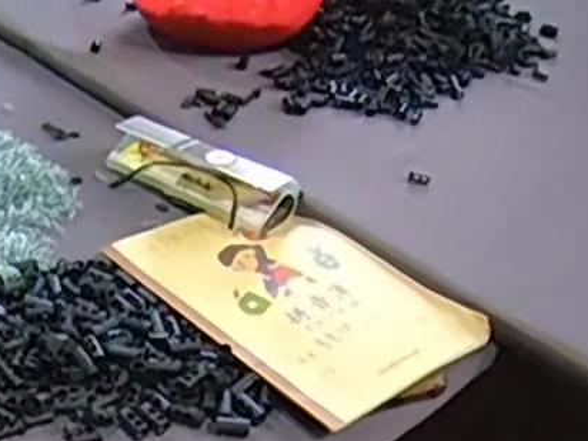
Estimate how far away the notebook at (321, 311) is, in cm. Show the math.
Endpoints: (104, 250), (490, 333)
True size ~ 25.0 cm
Apparent size = sqrt((490 - 104)**2 + (333 - 250)**2) = 395 px
Focal length ~ 860 px
Distance from the camera = focal length * true size / apparent size = 860 * 25.0 / 395 = 54.4 cm
